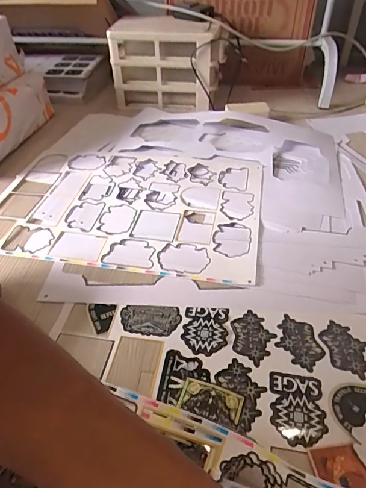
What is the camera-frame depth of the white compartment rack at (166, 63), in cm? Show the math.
Edges: (110, 61), (225, 61)
Real size across the line of sight ≈ 30.4 cm
Size in pixels = 225 - 110 = 115 px
Focal length ≈ 360 px
Depth = focal length * real size / size in pixels = 360 * 30.4 / 115 = 95.2 cm
